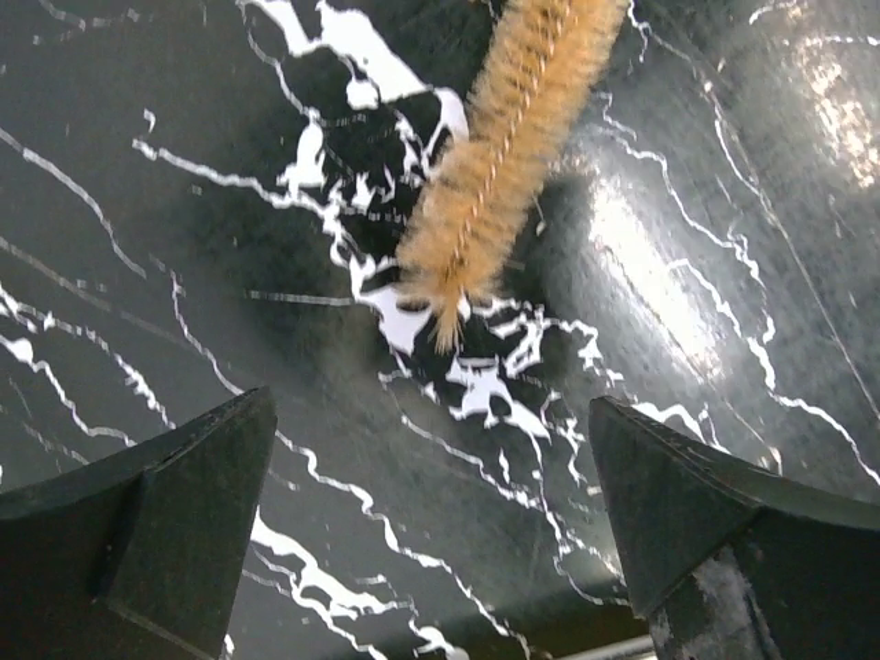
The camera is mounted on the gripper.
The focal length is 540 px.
(1) distance left right from fingers to the brush at column 552, row 44? (in centimeters)
Solution: 2.6 to the right
(2) Suppose you drive the end effector forward by 2 centimeters. Would you still come up short of the brush at column 552, row 44? True or false?
Solution: true
